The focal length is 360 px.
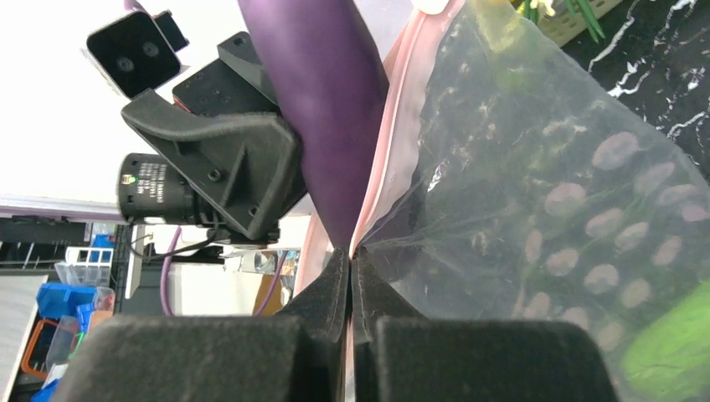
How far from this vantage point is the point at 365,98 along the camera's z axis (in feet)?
0.45

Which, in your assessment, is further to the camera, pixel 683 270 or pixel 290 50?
pixel 683 270

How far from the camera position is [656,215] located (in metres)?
0.33

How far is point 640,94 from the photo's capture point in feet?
1.17

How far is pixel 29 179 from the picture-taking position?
0.65m

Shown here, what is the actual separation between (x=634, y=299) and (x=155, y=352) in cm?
42.5

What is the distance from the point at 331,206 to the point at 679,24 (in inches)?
15.81

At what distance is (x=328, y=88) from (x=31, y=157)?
0.75 metres

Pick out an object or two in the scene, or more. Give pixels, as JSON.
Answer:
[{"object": "thin pinkish-red zipper strip", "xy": [389, 126]}]

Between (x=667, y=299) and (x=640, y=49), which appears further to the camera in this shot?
(x=640, y=49)

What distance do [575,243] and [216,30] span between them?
0.61 m

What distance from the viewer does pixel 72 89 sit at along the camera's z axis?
58.2 centimetres

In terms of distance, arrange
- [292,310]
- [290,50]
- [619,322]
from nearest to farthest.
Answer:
[292,310]
[290,50]
[619,322]

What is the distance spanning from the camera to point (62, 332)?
2708 mm

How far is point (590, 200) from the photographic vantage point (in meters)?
0.35

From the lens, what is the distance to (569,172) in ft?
1.15

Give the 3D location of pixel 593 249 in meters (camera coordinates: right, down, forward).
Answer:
(0.233, 0.044, 0.353)

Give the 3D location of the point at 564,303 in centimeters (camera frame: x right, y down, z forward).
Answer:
(20.6, 9.7, 35.4)
